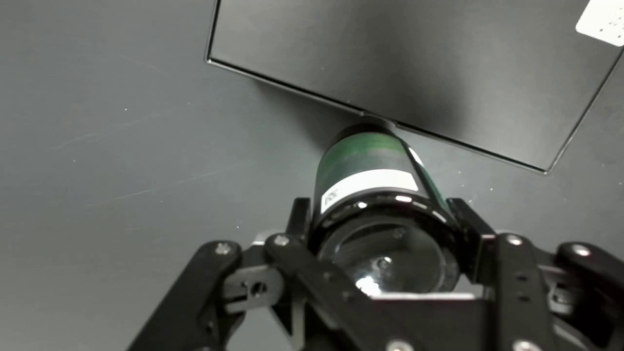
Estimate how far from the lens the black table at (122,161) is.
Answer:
The black table at (122,161) appears at a camera distance of 29.8 centimeters.
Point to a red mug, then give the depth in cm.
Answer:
This image doesn't seem to have a red mug in it.
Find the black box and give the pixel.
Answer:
(341,49)
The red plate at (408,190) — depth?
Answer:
I can't find the red plate in this picture.
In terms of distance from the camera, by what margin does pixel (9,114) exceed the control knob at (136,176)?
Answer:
I don't see a control knob.
